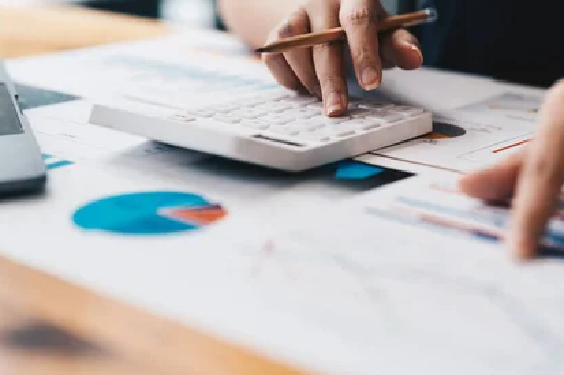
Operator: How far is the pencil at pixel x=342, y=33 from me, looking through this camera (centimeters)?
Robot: About 84.1 centimeters from the camera.
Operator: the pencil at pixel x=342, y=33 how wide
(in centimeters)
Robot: Looks like 0.6 centimeters.
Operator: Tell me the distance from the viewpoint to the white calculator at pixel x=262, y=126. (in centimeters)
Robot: It's roughly 74.0 centimeters from the lens.
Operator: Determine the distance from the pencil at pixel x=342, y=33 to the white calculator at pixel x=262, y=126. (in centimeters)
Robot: 12.2 centimeters or so.
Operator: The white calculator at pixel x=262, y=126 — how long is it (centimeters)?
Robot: I'd say 18.5 centimeters.
